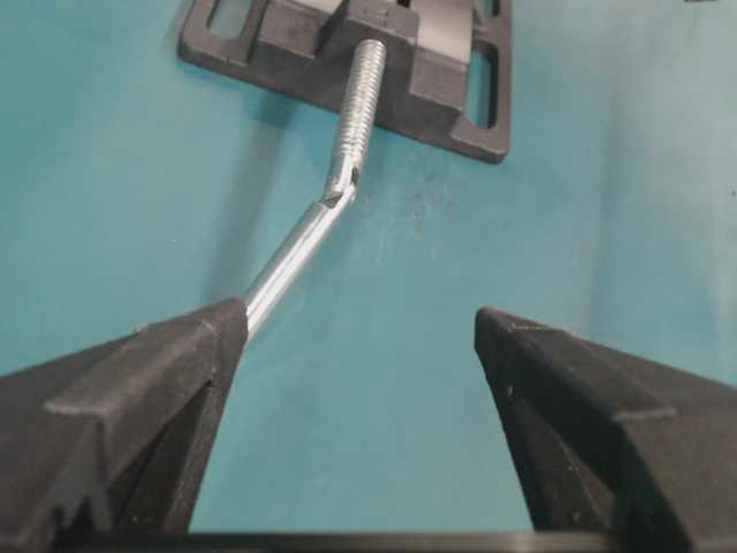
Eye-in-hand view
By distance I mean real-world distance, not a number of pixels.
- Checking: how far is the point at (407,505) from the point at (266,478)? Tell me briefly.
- Approximately 0.052 meters.
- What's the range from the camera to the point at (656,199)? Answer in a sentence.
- It's roughly 0.390 meters from the lens.
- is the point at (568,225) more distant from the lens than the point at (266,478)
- Yes.
